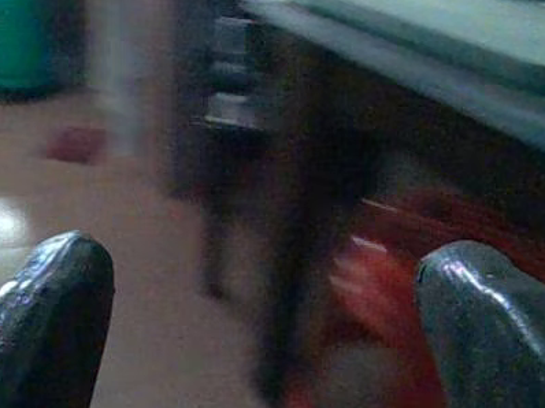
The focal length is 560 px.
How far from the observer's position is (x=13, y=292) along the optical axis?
0.074 metres

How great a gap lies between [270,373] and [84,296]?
90.2 centimetres

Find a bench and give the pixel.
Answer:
(497,45)

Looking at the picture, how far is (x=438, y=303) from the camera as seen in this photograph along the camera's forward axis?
0.311ft

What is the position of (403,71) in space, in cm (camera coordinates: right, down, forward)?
(11.6, -11.8, 51.5)

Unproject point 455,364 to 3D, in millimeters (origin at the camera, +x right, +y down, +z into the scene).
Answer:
(29, 25, 88)

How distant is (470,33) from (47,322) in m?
0.490

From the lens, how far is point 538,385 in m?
0.069

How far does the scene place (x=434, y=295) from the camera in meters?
0.097

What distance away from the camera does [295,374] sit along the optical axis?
36.74 inches

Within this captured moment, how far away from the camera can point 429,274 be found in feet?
0.336

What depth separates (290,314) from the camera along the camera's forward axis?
86.9 centimetres

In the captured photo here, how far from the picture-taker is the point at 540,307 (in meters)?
0.077

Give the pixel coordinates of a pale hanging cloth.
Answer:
(104, 21)
